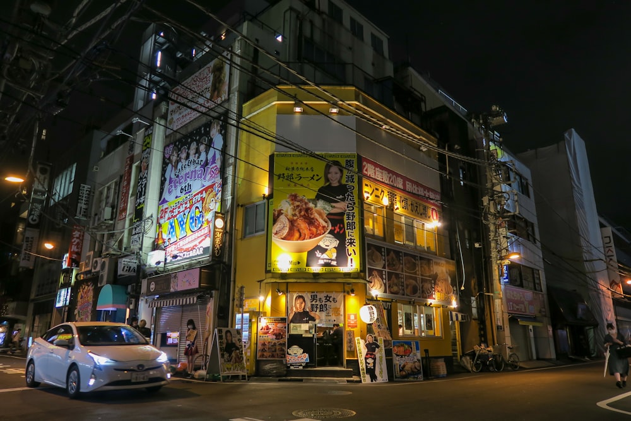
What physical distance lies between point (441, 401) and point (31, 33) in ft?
37.5

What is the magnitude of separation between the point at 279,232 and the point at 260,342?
13.5 feet

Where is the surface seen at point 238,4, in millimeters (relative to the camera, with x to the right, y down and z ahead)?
(-4446, -11966, 24234)

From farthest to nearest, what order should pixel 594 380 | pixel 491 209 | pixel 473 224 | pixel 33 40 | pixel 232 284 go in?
pixel 473 224
pixel 491 209
pixel 232 284
pixel 594 380
pixel 33 40

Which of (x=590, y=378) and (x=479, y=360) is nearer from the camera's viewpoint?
(x=590, y=378)

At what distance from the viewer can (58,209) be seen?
32.8 metres

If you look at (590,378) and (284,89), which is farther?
(284,89)

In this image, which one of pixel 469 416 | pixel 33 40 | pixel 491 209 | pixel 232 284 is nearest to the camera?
pixel 469 416

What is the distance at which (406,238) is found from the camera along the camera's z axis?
19828 millimetres

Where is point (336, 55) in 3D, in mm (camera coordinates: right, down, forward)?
(1185, -8937, 24156)

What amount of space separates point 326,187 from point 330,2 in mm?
14707

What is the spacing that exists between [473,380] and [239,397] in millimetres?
8930

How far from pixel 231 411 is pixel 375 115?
14.9m

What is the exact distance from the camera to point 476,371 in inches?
757

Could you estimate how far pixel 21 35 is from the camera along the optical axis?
335 inches

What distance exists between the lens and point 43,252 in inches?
1309

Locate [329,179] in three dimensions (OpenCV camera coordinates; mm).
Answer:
(576, -1254, 16953)

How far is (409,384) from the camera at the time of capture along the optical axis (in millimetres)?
13500

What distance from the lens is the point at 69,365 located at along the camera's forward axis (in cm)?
892

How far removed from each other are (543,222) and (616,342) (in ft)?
82.8

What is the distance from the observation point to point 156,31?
28.9 metres

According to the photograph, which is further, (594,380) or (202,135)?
(202,135)

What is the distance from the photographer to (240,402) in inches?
342
